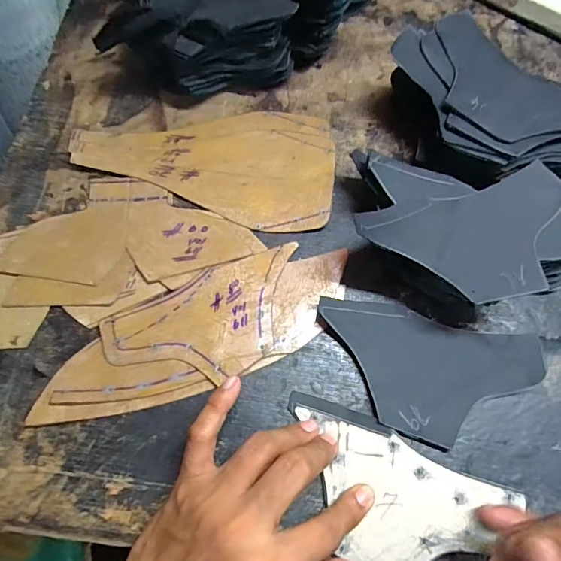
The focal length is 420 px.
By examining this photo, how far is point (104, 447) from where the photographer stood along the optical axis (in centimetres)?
26.5

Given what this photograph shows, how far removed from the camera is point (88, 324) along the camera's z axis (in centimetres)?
29.0

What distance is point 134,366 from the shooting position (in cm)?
27.9

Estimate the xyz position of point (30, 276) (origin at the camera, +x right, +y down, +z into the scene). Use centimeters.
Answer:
(-17.9, -0.3, 29.9)

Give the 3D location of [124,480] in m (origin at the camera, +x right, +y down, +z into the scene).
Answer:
(-0.096, 0.124, 0.258)

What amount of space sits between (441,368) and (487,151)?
151 mm

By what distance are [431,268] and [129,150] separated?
0.251 m

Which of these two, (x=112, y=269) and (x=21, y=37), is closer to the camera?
(x=112, y=269)

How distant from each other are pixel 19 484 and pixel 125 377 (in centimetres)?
8.5

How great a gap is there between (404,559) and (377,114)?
328mm

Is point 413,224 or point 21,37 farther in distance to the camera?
point 21,37

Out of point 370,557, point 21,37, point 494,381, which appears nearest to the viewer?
point 370,557

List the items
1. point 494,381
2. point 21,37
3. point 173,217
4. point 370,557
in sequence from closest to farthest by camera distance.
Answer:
point 370,557 < point 494,381 < point 173,217 < point 21,37

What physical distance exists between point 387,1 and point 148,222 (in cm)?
32.3

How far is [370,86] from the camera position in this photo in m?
0.374

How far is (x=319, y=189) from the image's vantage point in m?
0.328

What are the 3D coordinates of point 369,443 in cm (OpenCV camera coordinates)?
(5.6, 10.3, 26.3)

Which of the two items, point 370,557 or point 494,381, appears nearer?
point 370,557

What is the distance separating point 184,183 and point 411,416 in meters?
0.239

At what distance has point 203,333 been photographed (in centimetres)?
28.7

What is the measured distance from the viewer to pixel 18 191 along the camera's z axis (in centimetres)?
32.9

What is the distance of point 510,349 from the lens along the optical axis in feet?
0.924

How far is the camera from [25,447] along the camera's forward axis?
0.263 metres
